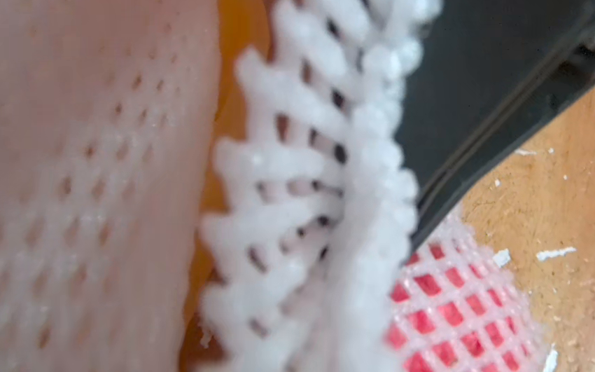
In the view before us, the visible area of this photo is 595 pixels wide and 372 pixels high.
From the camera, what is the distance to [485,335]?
4.51 inches

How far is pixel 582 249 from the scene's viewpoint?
0.182 m

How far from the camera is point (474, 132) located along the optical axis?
7.0cm

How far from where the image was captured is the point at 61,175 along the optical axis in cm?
14.9

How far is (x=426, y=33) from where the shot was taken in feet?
0.227
